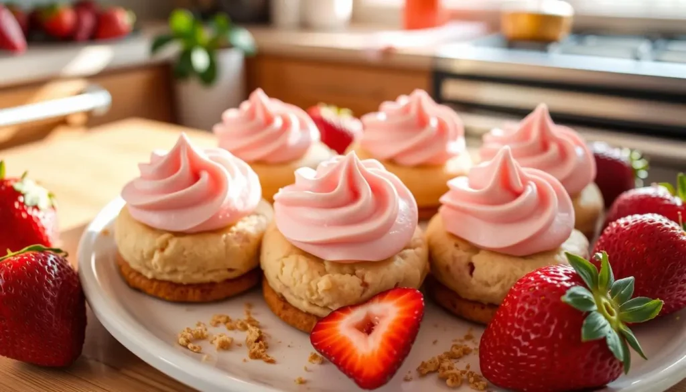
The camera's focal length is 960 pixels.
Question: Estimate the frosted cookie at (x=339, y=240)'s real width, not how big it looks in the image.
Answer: Around 61 mm.

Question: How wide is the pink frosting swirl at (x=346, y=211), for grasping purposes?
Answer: Around 49 mm.

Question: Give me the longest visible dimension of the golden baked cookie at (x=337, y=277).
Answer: Around 55 mm.

